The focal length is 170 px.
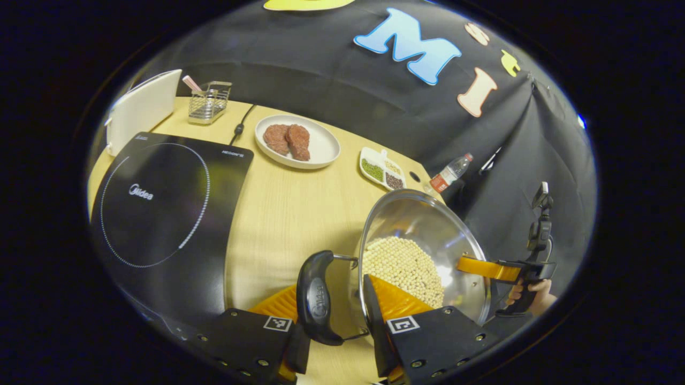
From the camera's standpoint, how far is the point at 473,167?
81.8cm

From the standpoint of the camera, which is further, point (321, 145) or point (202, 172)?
point (321, 145)

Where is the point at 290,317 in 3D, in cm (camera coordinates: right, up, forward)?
(-2.9, -7.8, 7.0)

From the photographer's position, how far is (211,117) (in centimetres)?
27.6

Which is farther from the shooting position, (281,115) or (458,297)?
(281,115)

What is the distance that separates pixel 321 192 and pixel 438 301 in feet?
1.018

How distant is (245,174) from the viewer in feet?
0.667

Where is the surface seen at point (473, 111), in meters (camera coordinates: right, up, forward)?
(0.653, 0.474, 0.548)

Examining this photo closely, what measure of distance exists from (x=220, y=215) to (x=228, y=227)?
0.019 m

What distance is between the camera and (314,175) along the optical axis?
1.135 ft

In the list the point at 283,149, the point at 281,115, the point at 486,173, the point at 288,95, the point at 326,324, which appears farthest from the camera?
the point at 486,173

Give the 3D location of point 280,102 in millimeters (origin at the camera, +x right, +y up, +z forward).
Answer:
(-209, 363, 479)

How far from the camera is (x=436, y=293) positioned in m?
0.208

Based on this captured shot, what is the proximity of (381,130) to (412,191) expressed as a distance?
1.665ft

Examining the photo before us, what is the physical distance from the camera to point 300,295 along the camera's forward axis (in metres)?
0.082

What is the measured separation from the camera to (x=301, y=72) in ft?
1.317

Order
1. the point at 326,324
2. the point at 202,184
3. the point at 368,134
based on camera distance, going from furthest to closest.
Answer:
the point at 368,134 > the point at 202,184 > the point at 326,324

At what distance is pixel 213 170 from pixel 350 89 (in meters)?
0.527

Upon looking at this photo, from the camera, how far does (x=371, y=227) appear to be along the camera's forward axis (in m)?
0.199

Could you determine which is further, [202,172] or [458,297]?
[458,297]

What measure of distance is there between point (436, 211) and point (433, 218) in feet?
0.049

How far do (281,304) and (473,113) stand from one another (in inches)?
39.36

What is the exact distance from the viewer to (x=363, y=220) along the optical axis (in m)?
0.328
